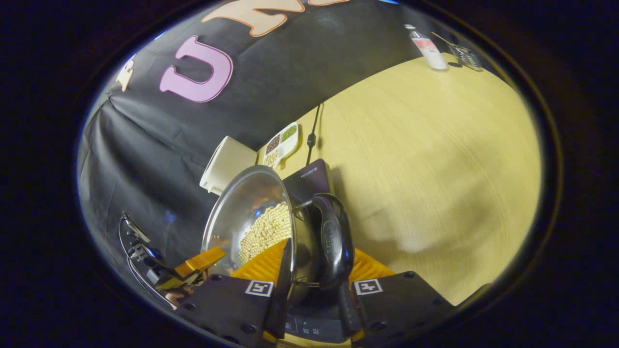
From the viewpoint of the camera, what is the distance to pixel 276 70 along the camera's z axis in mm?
356

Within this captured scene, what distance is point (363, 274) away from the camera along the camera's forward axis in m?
0.078

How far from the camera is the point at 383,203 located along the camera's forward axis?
0.684 feet

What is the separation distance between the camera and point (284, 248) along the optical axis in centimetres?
11.9

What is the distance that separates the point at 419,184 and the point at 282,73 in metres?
0.482

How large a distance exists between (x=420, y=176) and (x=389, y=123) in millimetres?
145

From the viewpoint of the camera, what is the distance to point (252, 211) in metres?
0.259

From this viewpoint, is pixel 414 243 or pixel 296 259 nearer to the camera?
pixel 296 259

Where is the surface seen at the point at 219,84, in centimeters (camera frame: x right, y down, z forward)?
(-30.0, -35.2, 35.9)

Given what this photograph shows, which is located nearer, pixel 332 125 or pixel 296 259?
pixel 296 259

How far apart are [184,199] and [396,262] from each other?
0.835 metres

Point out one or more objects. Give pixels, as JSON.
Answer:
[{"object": "bottle", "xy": [427, 48]}]

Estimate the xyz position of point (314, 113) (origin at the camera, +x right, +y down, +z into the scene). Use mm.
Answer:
(14, -241, 474)

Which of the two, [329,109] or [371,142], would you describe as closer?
[371,142]

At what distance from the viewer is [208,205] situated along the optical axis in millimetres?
647

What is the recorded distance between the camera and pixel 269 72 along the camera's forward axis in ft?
1.173

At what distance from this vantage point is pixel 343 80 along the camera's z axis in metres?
0.403

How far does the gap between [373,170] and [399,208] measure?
0.087 m
